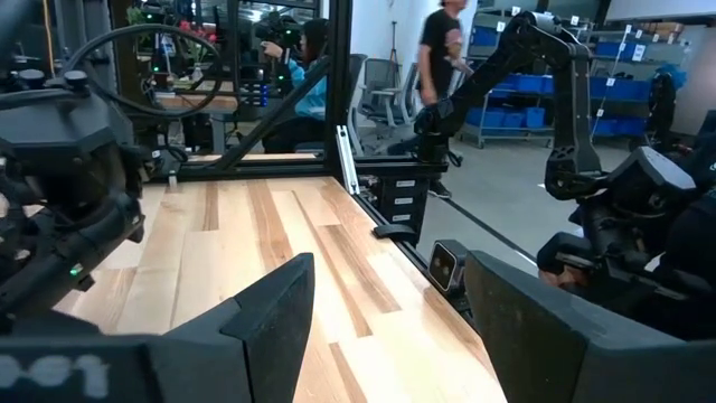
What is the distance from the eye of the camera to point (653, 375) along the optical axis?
4.6 cm

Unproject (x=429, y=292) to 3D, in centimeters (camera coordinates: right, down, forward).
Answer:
(7.8, 9.9, 41.0)

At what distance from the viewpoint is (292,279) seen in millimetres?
84

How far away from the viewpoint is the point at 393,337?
0.341 m

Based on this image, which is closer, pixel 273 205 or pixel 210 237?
pixel 210 237

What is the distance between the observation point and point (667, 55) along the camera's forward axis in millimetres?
4851

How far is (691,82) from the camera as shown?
4699 mm

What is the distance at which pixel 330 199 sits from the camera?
25.46 inches

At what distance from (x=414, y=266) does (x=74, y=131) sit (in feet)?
1.192

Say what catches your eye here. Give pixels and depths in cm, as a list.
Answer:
- table (257, 258): 45.0 cm

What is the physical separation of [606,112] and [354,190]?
238.08 inches

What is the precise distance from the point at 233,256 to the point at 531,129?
219.59 inches

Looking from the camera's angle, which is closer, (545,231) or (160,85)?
(160,85)

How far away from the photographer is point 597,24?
16.524 feet

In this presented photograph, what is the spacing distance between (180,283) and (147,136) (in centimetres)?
35.7

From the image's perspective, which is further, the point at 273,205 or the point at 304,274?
the point at 273,205

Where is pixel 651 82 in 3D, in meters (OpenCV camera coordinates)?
(4.050, -1.705, 4.979)

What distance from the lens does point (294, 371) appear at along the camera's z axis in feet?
0.280
